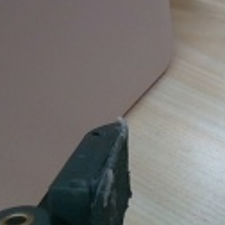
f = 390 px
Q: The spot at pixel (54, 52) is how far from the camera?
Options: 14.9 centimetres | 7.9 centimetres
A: 14.9 centimetres
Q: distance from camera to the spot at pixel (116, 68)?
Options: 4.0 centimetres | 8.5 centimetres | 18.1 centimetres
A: 18.1 centimetres
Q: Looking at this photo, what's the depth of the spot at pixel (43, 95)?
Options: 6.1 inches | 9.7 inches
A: 6.1 inches
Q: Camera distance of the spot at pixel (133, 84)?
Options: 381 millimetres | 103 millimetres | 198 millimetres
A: 198 millimetres
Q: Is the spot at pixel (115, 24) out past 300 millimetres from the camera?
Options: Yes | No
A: No
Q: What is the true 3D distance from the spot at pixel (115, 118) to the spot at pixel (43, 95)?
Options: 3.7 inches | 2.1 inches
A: 2.1 inches
